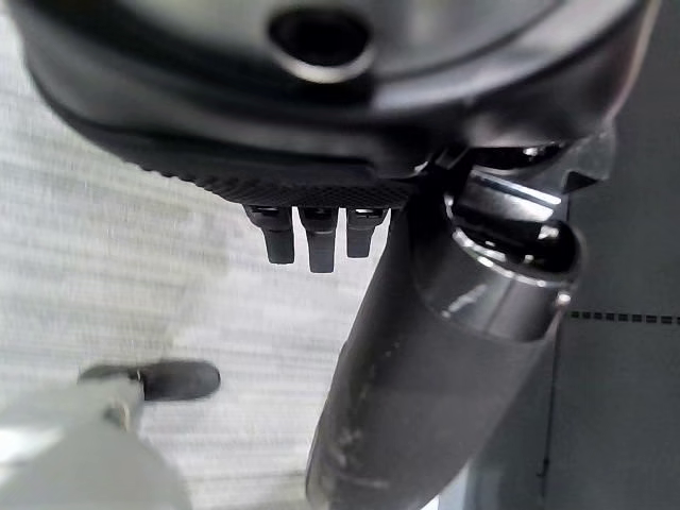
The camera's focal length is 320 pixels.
### Is the point at column 423, row 384 further away from the camera than the point at column 176, row 383?
nope

### Which is closer to where the photo was taken from, the point at column 283, row 218 or the point at column 403, row 190?
the point at column 403, row 190

### Looking at this photo, is the point at column 60, row 215 or the point at column 319, row 247 farther from where the picture was taken?
the point at column 60, row 215

